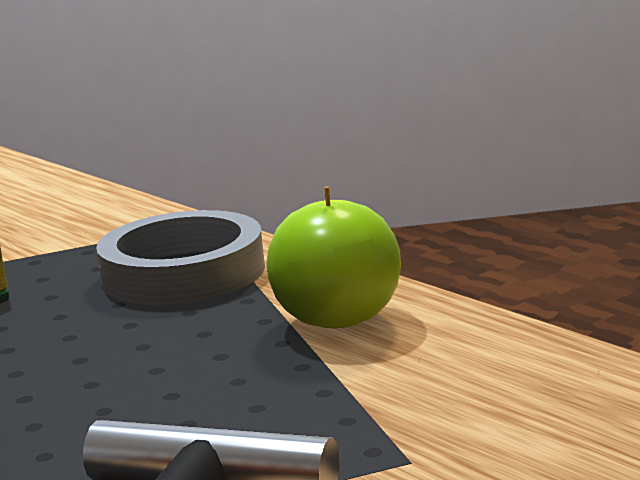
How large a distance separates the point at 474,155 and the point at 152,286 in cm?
259.5

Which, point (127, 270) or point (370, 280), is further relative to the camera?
point (127, 270)

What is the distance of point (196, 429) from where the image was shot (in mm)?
640

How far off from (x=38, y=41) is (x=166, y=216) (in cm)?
240.9

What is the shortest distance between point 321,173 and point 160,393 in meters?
2.658

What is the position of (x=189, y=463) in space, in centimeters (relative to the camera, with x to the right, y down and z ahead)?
(-5.4, 9.3, 61.3)

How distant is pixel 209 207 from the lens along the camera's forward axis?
3398 mm

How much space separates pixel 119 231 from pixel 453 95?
2.492 meters

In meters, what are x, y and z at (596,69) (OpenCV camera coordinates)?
(0.629, -0.388, 3.349)

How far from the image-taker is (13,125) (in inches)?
130.11

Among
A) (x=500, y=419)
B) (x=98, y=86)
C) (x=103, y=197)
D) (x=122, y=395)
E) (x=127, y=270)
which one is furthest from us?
(x=98, y=86)

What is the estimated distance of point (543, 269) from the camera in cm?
310.5

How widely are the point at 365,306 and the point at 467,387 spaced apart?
0.084m

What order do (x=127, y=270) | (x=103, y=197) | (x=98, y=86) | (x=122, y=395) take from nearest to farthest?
(x=122, y=395), (x=127, y=270), (x=103, y=197), (x=98, y=86)

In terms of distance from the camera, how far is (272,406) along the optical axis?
71.5 cm

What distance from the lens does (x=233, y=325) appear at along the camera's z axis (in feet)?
2.679

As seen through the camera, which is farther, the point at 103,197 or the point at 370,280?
the point at 103,197

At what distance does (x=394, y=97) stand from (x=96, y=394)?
2639mm

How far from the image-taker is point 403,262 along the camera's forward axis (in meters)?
3.220

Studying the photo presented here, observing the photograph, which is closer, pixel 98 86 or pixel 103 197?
pixel 103 197

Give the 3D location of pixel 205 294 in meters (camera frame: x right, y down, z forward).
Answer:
(-0.067, 0.032, 0.855)

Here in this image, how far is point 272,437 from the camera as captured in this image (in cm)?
62.7

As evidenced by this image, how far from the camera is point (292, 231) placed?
776 mm
